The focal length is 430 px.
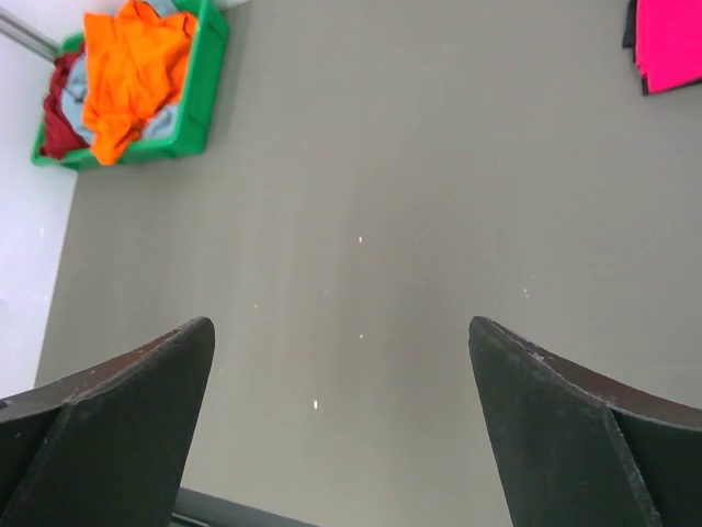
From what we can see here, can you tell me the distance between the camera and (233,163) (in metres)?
0.600

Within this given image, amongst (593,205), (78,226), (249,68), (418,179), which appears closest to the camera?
(593,205)

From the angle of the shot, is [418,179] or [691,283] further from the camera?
[418,179]

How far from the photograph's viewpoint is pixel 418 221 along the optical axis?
45.4 centimetres

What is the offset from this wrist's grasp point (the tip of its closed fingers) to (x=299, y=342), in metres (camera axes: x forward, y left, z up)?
(0.340, 0.054, -0.065)

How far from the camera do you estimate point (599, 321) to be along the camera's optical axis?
0.360 meters

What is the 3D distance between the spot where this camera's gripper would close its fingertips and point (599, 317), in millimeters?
302

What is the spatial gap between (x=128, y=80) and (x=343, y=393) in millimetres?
546

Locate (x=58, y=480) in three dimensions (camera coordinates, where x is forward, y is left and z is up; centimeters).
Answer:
(6.9, 4.7, -3.5)

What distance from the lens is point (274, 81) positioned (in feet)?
1.956

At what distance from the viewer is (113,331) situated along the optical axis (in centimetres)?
64.1

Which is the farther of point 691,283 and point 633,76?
point 633,76

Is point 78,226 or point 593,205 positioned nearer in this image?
point 593,205

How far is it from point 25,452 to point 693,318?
1.362 ft

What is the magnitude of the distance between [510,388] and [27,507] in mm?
103

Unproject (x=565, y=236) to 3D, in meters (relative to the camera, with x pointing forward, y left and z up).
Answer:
(0.386, -0.194, 0.028)

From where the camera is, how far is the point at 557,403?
88mm

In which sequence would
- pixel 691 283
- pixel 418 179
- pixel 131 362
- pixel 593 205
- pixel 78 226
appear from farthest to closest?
1. pixel 78 226
2. pixel 418 179
3. pixel 593 205
4. pixel 691 283
5. pixel 131 362

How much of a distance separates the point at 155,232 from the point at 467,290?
0.474 metres

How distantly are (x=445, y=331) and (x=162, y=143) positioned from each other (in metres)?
0.451

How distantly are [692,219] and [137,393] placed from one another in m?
0.416

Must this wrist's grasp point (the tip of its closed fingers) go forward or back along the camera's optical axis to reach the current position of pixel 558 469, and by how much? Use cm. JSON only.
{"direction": "back", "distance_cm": 6.1}

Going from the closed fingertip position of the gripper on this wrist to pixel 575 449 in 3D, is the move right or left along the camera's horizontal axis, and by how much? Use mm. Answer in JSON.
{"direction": "right", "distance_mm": 47}

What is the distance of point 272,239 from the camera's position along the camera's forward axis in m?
0.538

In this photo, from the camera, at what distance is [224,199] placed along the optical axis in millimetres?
592

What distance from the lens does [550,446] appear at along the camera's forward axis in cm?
9.1

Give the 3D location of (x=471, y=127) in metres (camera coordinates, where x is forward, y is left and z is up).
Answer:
(0.449, -0.126, 0.146)
